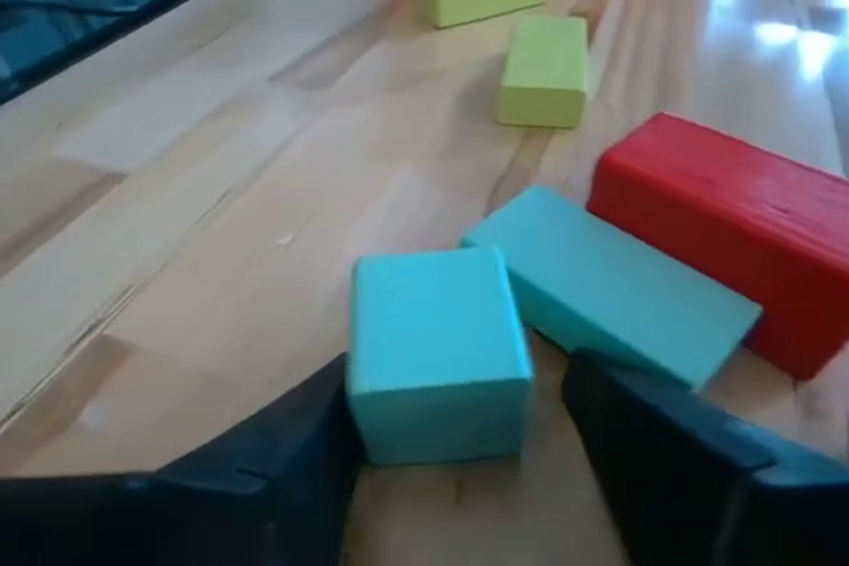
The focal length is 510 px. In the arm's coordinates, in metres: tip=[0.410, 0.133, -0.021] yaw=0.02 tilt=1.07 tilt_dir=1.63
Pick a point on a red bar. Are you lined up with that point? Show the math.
Red bar: at (755, 238)
Where the gripper would land if it went straight down: (479, 370)
Offset right in the image ≈ 0.050 m
Offset up in the image ≈ 0.009 m
Image right, in the arm's axes = (cos(yaw), sin(yaw)) = (cos(0.02), sin(0.02)) = (1.000, 0.020)
Image up, in the arm's axes = (-sin(yaw), cos(yaw)) = (-0.020, 1.000)
Move = offset right × image right + offset up × image up = 0.050 × (1.000, 0.020) + 0.009 × (-0.020, 1.000) = (0.050, 0.010) m
Target = tip + move = (0.410, 0.133) + (0.050, 0.010) = (0.460, 0.143) m
Length of the move = √(0.050² + 0.010²) = 0.051 m
Lined up (within 0.02 m)? 0.051 ≥ 0.02, so no
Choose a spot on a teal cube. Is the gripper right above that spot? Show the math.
Teal cube: at (439, 360)
Where the gripper would land if it went straight down: (479, 370)
Offset right in the image ≈ -0.006 m
Offset up in the image ≈ -0.015 m
Image right, in the arm's axes = (cos(yaw), sin(yaw)) = (cos(0.02), sin(0.02)) = (1.000, 0.020)
Image up, in the arm's axes = (-sin(yaw), cos(yaw)) = (-0.020, 1.000)
Move = offset right × image right + offset up × image up = -0.006 × (1.000, 0.020) + (-0.015) × (-0.020, 1.000) = (-0.006, -0.015) m
Target = tip + move = (0.410, 0.133) + (-0.006, -0.015) = (0.404, 0.118) m
Length of the move = √((-0.006)² + (-0.015)²) = 0.016 m
Lined up (within 0.02 m)? 0.016 < 0.02, so yes
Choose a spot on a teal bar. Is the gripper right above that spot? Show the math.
Teal bar: at (610, 307)
Where the gripper would land if it went straight down: (479, 370)
Offset right in the image ≈ 0.025 m
Offset up in the image ≈ 0.002 m
Image right, in the arm's axes = (cos(yaw), sin(yaw)) = (cos(0.02), sin(0.02)) = (1.000, 0.020)
Image up, in the arm's axes = (-sin(yaw), cos(yaw)) = (-0.020, 1.000)
Move = offset right × image right + offset up × image up = 0.025 × (1.000, 0.020) + 0.002 × (-0.020, 1.000) = (0.025, 0.003) m
Target = tip + move = (0.410, 0.133) + (0.025, 0.003) = (0.435, 0.136) m
Length of the move = √(0.025² + 0.003²) = 0.025 m
Lined up (within 0.02 m)? 0.025 ≥ 0.02, so no
